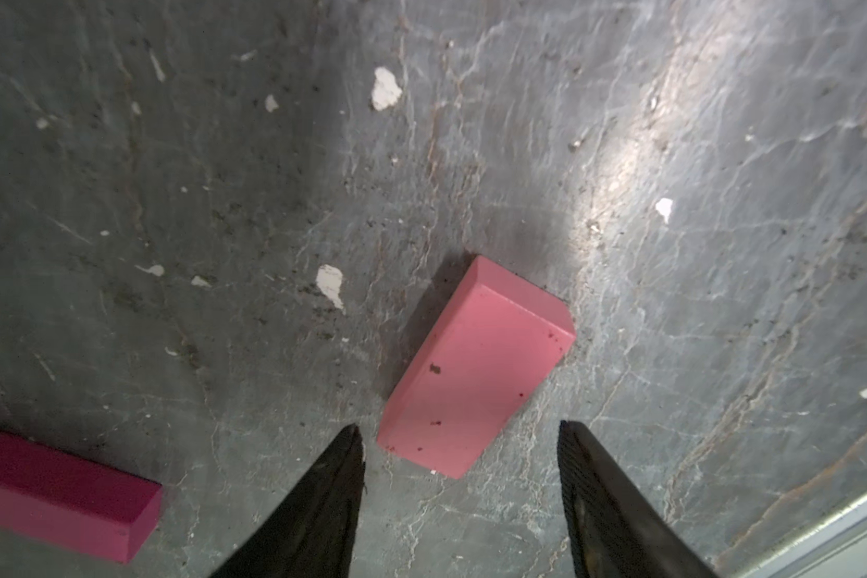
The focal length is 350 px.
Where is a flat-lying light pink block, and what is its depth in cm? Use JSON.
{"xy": [499, 337], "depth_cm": 8.5}
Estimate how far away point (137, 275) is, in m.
0.101
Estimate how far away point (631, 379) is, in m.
0.108
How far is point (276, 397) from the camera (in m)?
0.118
